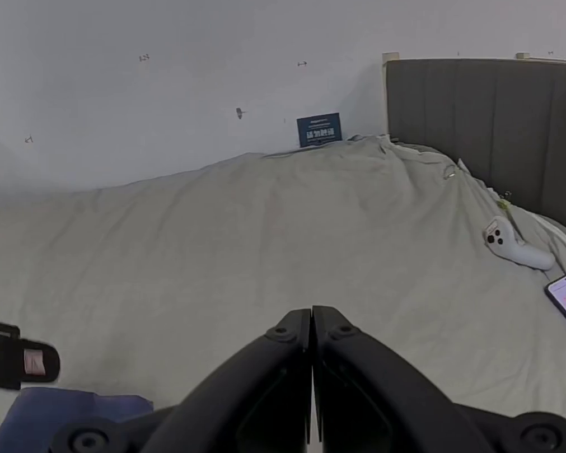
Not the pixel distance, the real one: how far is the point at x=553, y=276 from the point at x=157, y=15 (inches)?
approx. 54.4in
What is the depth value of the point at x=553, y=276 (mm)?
approx. 365mm
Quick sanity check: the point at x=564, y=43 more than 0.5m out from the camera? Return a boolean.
true
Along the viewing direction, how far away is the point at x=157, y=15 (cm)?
approx. 96.1cm
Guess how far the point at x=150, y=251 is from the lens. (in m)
approx. 0.655m
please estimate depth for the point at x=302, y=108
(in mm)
approx. 1195mm
